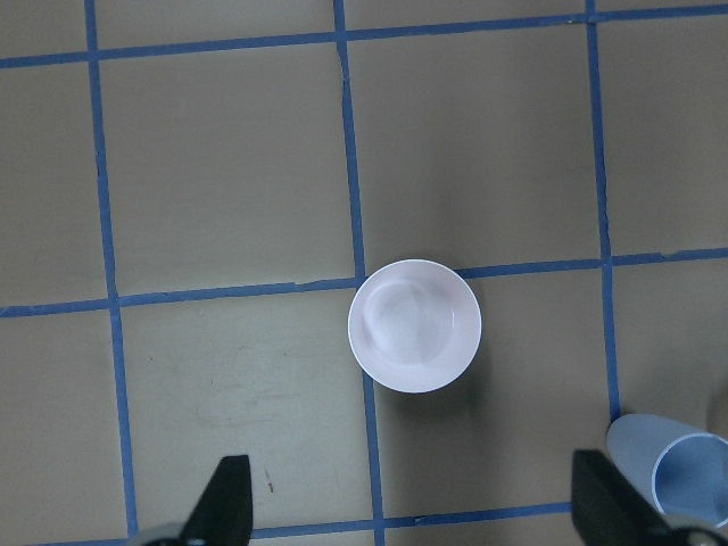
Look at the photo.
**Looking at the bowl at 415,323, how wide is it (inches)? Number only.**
4.7

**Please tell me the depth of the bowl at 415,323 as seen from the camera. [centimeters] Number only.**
51.3

